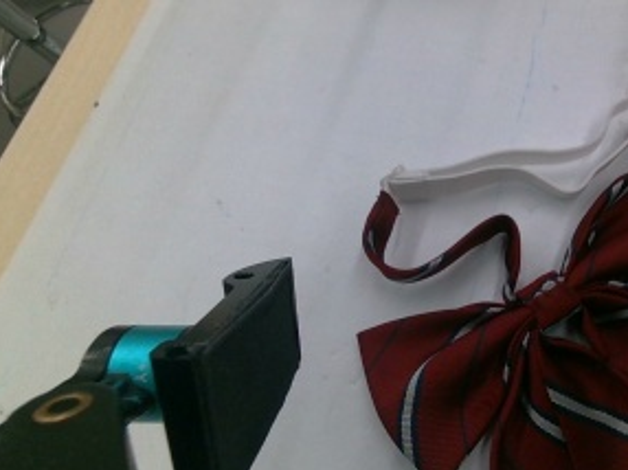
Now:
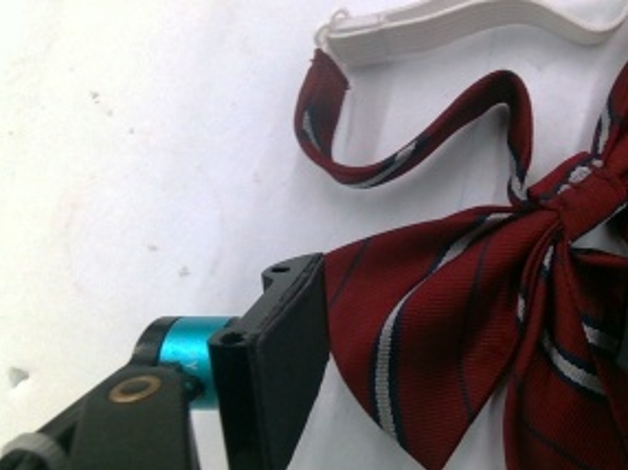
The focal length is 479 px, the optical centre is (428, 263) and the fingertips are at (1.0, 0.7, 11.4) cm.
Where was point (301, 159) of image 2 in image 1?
[361, 259]
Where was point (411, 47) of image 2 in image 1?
[444, 191]
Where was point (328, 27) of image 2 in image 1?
[389, 176]
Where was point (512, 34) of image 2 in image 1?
[513, 187]
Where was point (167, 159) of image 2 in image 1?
[265, 251]
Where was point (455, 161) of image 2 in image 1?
[469, 270]
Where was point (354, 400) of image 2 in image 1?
[386, 433]
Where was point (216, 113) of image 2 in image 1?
[303, 222]
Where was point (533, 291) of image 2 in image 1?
[515, 362]
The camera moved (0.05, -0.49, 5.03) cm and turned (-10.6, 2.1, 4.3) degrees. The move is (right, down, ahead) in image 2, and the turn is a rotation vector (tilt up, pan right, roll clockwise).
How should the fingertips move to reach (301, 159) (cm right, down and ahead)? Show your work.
Match in image 1: (361, 259)
Lens distortion: small
Without the rotation = (361, 259) rotated by (10.6, -2.1, -4.3) degrees = (338, 175)
Disparity in x = 338 − 301 = 37 px
Pixels from centre = 338 − 428 = -90 px
Depth = (focal length × move right − pixels from centre × move ahead) / disparity = (479 × 0.05 − (-90) × 5.03) / 37 = (23.95 − (-452.7)) / 37 = 476.65 / 37 = 12.9 cm
Right of the camera = (x − centre x) × depth / focal length = (301 − 428) × 12.9 / 479 = -3.4 cm
Down from the camera = (y − centre y) × depth / focal length = (159 − 263) × 12.9 / 479 = -2.8 cm
From the fingertips = (right, down, depth) − fingertips = (-3.4, -2.8, 12.9) − (1.0, 0.7, 11.4) = (-4.4, -3.5, 1.5) cm
Between the fingers? no
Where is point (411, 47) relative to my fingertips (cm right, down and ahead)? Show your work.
Match in image 1: (444, 191)
Lens distortion: small
Without the rotation = (444, 191) rotated by (10.6, -2.1, -4.3) degrees = (418, 96)
Disparity in y = 96 − 47 = 49 px
Pixels from centre = 96 − 263 = -167 px
Depth = (focal length × move down − pixels from centre × move ahead) / disparity = (479 × (-0.49) − (-167) × 5.03) / 49 = (-234.71 − (-840.01)) / 49 = 605.3 / 49 = 12.4 cm
Right of the camera = (x − centre x) × depth / focal length = (411 − 428) × 12.4 / 479 = -0.4 cm
Down from the camera = (y − centre y) × depth / focal length = (47 − 263) × 12.4 / 479 = -5.6 cm
From the fingertips = (right, down, depth) − fingertips = (-0.4, -5.6, 12.4) − (1.0, 0.7, 11.4) = (-1.4, -6.3, 1.0) cm
Between the fingers? no
